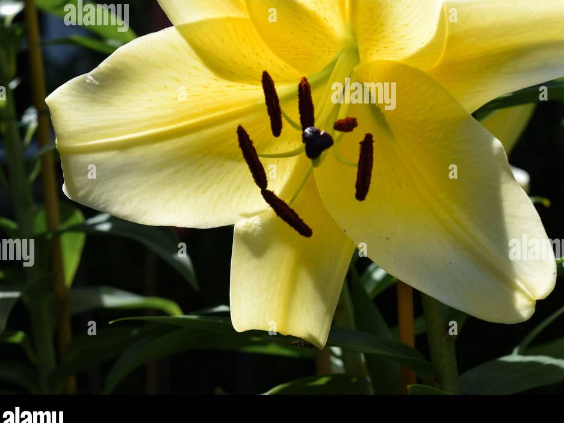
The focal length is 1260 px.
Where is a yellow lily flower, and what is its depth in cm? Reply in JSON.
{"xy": [336, 39], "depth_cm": 48.4}
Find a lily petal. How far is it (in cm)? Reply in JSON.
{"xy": [437, 200], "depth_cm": 45.9}
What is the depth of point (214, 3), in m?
0.467
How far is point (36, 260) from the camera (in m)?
0.664
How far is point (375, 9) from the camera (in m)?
0.451
